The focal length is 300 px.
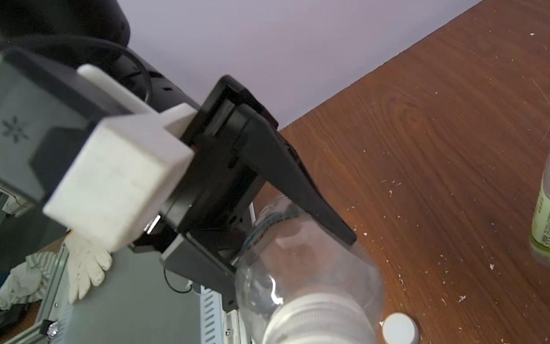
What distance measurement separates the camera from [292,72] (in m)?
0.65

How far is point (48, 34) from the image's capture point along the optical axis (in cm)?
15.3

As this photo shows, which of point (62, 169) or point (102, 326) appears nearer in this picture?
point (62, 169)

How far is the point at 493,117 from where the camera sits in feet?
1.40

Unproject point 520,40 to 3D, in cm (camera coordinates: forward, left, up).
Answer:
(48.9, -42.1, 20.8)

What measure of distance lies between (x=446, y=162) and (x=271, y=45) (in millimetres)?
381

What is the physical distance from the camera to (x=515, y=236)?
1.042 ft

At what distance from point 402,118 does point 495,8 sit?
297mm

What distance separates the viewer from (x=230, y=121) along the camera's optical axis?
0.15 m

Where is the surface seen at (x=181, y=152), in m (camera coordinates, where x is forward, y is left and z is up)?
(0.093, 0.027, 0.005)

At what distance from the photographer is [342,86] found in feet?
2.25

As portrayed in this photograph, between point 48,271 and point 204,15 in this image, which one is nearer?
point 204,15

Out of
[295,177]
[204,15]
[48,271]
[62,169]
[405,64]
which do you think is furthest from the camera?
[48,271]

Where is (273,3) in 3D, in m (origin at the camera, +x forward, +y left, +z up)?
(0.570, -0.002, 0.277)

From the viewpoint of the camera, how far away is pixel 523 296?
28.0 cm

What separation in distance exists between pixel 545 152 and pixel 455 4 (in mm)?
409

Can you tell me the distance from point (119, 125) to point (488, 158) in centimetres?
45.9

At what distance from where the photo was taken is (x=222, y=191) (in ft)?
0.55

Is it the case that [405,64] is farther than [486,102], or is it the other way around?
[405,64]

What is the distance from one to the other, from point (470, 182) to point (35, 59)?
0.45 meters

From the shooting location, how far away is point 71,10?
0.16m

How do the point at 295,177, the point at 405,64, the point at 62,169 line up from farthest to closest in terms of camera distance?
1. the point at 405,64
2. the point at 295,177
3. the point at 62,169

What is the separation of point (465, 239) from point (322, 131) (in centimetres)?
33.6
